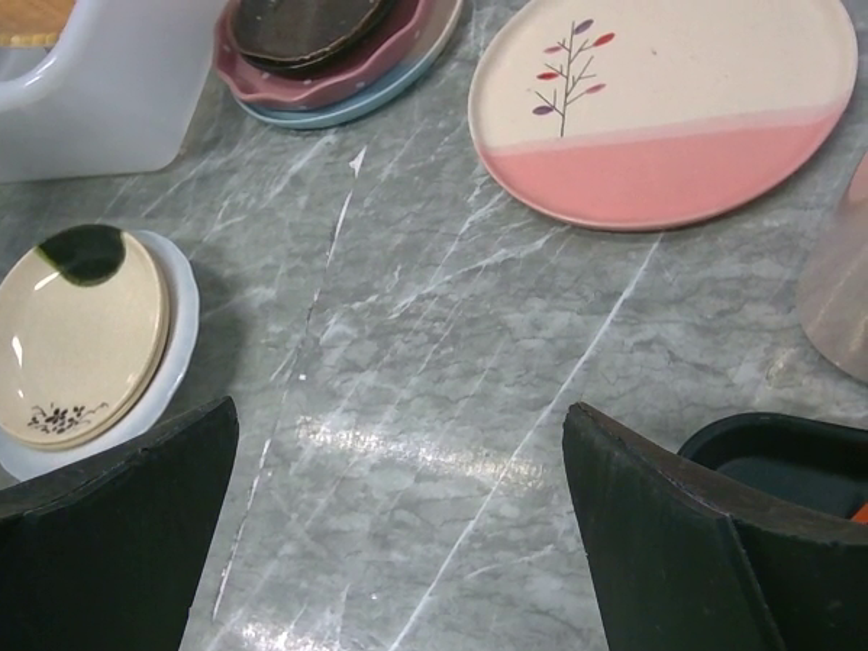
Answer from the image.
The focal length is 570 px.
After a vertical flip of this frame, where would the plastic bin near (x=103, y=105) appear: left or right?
left
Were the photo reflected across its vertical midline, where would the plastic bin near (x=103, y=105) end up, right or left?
right
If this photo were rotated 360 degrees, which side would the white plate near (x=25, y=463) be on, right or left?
left
